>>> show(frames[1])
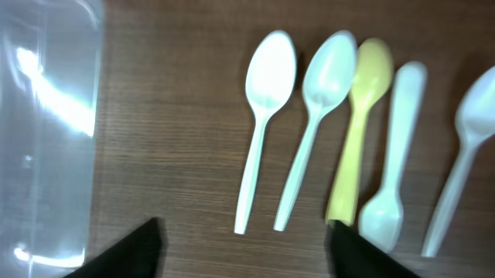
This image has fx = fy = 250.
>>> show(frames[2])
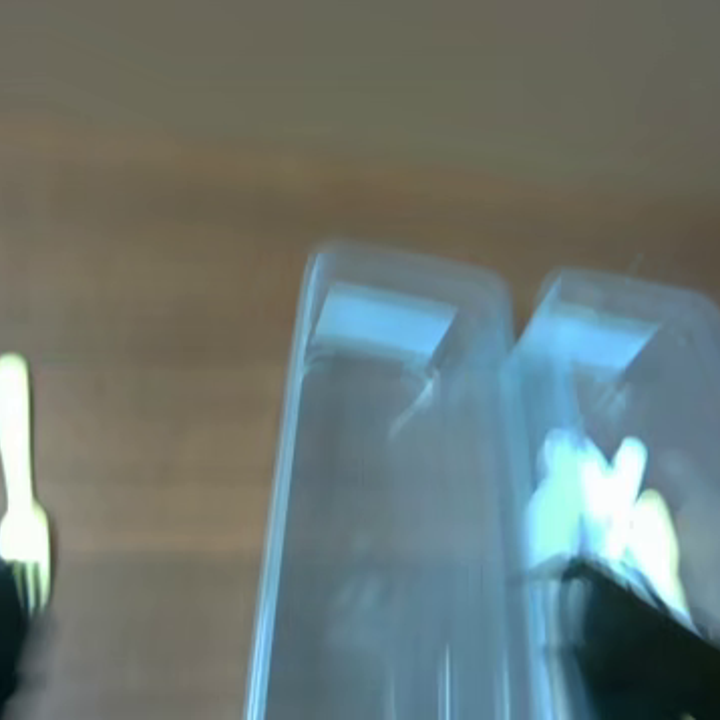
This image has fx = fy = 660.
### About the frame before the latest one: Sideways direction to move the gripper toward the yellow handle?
right

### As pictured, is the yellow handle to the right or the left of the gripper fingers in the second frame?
left

